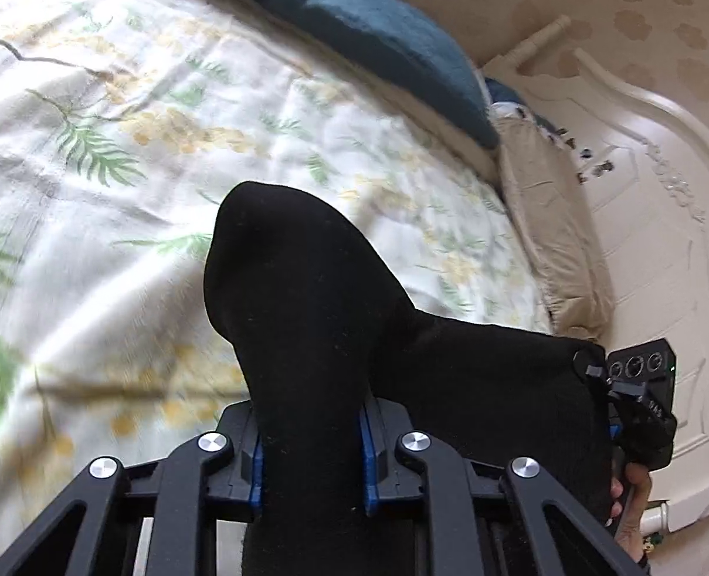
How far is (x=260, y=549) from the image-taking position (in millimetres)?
73

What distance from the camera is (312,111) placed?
1.047 ft

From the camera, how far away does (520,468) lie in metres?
0.069

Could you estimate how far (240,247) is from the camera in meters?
0.111

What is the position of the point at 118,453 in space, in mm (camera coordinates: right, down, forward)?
(-77, 57, 93)

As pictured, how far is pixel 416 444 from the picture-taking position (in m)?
0.080

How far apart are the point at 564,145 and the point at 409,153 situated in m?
0.713

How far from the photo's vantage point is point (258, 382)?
0.096 meters

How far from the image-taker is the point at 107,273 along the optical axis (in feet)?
0.380

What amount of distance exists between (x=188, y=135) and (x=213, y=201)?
0.182 ft

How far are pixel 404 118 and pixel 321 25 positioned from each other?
7.57 inches

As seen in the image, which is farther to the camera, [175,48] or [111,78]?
[175,48]

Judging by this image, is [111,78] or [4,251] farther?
[111,78]

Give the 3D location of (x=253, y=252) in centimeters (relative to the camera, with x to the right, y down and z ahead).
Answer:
(-3.2, -1.1, 11.0)

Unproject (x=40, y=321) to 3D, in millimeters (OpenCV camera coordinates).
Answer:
(-104, 12, 88)

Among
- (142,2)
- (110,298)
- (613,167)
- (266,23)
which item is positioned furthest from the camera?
(613,167)

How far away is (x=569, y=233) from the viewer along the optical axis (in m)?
0.601

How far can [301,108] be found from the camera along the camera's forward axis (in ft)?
1.010

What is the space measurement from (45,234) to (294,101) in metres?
0.264

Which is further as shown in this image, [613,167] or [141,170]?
[613,167]

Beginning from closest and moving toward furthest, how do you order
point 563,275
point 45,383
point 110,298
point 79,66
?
point 45,383, point 110,298, point 79,66, point 563,275

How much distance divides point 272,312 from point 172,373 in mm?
56

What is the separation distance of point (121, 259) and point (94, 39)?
0.184 meters
